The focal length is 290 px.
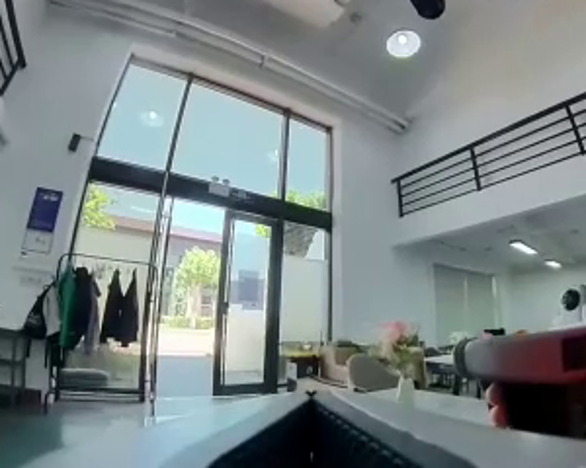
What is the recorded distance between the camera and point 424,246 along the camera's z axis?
567.6 cm

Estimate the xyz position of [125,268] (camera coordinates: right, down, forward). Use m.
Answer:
(-1.880, 0.369, 3.091)

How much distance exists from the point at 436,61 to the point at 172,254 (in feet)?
19.055

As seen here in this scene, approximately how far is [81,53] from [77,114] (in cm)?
100.4

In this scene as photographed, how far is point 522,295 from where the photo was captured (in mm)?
6111

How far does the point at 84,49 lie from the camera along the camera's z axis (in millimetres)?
3224

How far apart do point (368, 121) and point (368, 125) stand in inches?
3.98

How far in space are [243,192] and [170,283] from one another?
164.4cm

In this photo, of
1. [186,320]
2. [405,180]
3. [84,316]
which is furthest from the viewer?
[405,180]

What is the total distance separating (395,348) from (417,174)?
16.505ft

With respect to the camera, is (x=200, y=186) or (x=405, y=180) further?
(x=405, y=180)

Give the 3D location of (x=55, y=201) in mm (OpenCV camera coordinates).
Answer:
(-2566, -371, 2746)

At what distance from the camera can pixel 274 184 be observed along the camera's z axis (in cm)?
462.6

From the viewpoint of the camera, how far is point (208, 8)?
4.030m

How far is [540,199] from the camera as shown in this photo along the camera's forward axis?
324.2 centimetres

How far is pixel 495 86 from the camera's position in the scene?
3.946m

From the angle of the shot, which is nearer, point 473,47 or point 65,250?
point 65,250

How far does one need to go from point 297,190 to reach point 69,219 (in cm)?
327.1

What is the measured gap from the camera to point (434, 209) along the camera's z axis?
15.475 ft

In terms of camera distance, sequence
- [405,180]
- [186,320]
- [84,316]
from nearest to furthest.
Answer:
1. [84,316]
2. [186,320]
3. [405,180]

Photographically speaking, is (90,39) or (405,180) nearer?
(90,39)

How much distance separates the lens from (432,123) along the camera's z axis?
5006 mm

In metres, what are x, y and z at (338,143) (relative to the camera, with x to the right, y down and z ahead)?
(0.817, -1.652, 5.189)
